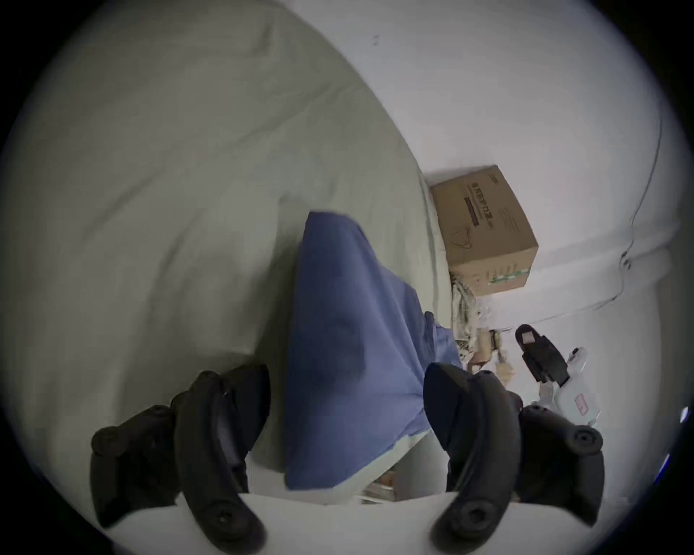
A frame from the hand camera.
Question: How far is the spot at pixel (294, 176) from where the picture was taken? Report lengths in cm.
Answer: 15.3 cm.

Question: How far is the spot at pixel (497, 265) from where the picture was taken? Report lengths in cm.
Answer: 86.0 cm.

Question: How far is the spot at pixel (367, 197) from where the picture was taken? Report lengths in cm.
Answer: 26.8 cm.

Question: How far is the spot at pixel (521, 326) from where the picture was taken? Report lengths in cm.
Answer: 25.3 cm.

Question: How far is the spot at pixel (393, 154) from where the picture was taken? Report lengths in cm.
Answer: 52.2 cm.

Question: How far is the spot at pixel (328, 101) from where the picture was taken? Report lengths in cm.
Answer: 25.3 cm.

